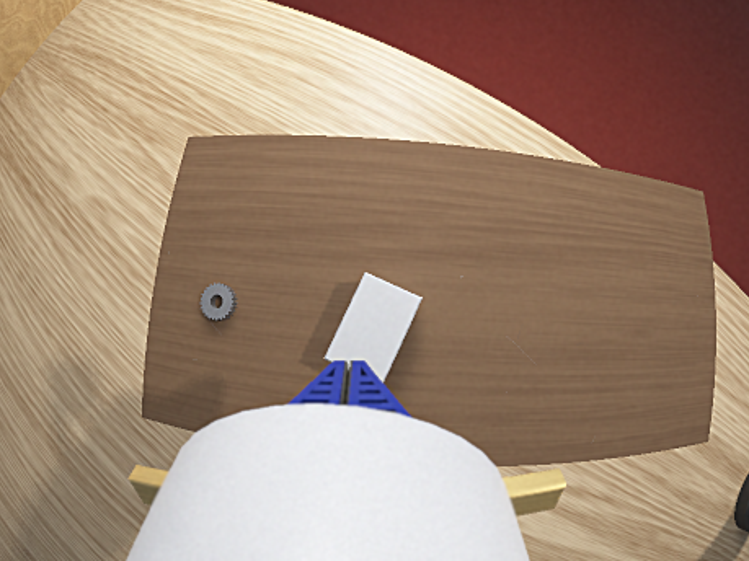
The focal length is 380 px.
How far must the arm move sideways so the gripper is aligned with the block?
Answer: 0.9cm to the right
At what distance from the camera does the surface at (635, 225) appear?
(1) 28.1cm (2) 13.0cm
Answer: (1) 28.1cm
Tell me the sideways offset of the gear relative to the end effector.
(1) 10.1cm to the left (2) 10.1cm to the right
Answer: (1) 10.1cm to the left
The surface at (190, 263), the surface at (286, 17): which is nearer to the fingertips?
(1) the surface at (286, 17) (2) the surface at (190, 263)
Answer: (2) the surface at (190, 263)
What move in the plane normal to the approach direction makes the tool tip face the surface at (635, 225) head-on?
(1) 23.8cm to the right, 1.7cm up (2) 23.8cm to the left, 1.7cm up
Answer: (1) 23.8cm to the right, 1.7cm up
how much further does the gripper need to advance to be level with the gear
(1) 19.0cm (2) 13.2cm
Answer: (2) 13.2cm
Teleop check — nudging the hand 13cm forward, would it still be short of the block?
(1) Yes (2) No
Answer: (2) No
